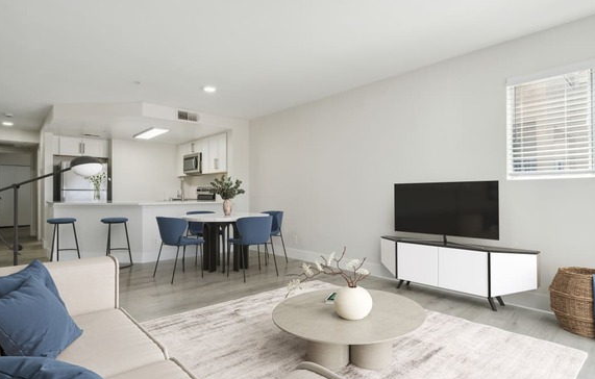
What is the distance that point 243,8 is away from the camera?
9.32 ft

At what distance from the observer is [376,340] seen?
1891 mm

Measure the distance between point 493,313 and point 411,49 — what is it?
2827 mm

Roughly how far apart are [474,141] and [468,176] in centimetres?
40

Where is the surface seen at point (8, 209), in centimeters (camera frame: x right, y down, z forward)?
(-939, 66, 1106)

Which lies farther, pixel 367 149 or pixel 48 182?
pixel 48 182

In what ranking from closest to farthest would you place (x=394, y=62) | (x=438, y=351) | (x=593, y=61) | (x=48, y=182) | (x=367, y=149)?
(x=438, y=351) → (x=593, y=61) → (x=394, y=62) → (x=367, y=149) → (x=48, y=182)

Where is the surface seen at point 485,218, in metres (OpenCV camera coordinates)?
(1.91, 0.29, 3.38)

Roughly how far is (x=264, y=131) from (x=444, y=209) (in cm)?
400

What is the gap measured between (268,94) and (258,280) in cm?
280

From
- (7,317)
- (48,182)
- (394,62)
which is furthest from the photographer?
(48,182)

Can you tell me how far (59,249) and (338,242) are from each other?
457cm

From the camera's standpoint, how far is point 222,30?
321 cm

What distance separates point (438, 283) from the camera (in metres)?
3.58

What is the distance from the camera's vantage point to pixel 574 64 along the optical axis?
3.05 meters

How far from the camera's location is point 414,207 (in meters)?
3.98

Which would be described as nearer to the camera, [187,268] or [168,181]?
[187,268]

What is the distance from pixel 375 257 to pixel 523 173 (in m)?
2.09

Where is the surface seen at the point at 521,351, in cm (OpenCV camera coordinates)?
(162, 117, 239)

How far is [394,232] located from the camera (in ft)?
14.5

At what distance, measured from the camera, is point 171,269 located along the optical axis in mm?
5117

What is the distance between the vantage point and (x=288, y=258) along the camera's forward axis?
233 inches

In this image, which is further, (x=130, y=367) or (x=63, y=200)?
(x=63, y=200)
